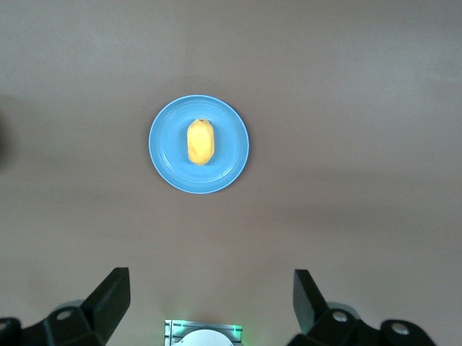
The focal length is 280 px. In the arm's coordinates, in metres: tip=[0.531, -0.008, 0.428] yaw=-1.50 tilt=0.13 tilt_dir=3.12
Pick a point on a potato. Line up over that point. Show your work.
Potato: pixel (201, 140)
Spot straight below the gripper: (227, 153)
Offset right in the picture ≈ -0.047 m
Offset up in the picture ≈ 0.033 m
Picture right, in the arm's axes = (cos(yaw), sin(yaw)) = (cos(-1.50), sin(-1.50)) = (0.071, -0.997)
Picture up, in the arm's axes = (-sin(yaw), cos(yaw)) = (0.997, 0.071)
Move = offset right * picture right + offset up * picture up = -0.047 * (0.071, -0.997) + 0.033 * (0.997, 0.071) = (0.030, 0.049) m
Goal = tip + move = (0.531, -0.008) + (0.030, 0.049) = (0.561, 0.041) m
Distance to move = sqrt(0.030^2 + 0.049^2) = 0.057 m
Lined up before moving (within 0.02 m)? 0.057 >= 0.02, so no
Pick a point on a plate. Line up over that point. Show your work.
Plate: pixel (167, 161)
Spot straight below the gripper: (227, 153)
Offset right in the picture ≈ -0.124 m
Offset up in the picture ≈ -0.016 m
Picture right, in the arm's axes = (cos(yaw), sin(yaw)) = (cos(-1.50), sin(-1.50)) = (0.071, -0.997)
Picture up, in the arm's axes = (-sin(yaw), cos(yaw)) = (0.997, 0.071)
Move = offset right * picture right + offset up * picture up = -0.124 * (0.071, -0.997) + (-0.016) * (0.997, 0.071) = (-0.025, 0.122) m
Goal = tip + move = (0.531, -0.008) + (-0.025, 0.122) = (0.506, 0.114) m
Distance to move = sqrt((-0.025)^2 + 0.122^2) = 0.125 m
Lined up before moving (within 0.02 m)? 0.125 >= 0.02, so no
